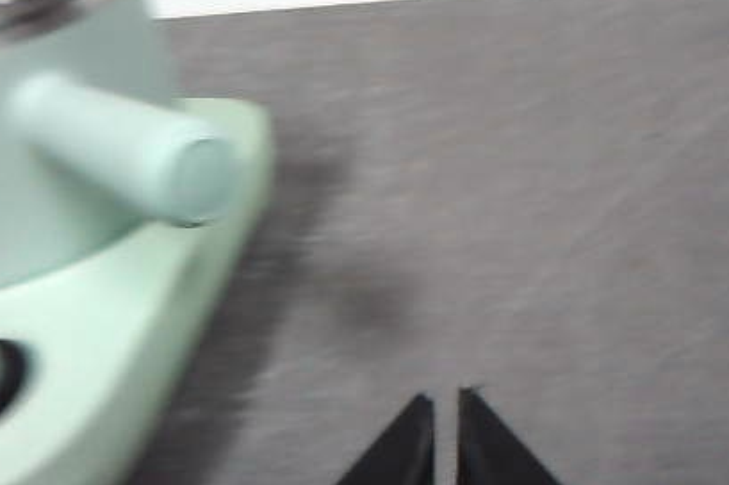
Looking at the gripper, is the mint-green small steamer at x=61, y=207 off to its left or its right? left
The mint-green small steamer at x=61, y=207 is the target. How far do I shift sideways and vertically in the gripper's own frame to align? left 13.4 cm; down 2.4 cm
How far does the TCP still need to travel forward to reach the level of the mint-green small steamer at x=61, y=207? 16.2 cm
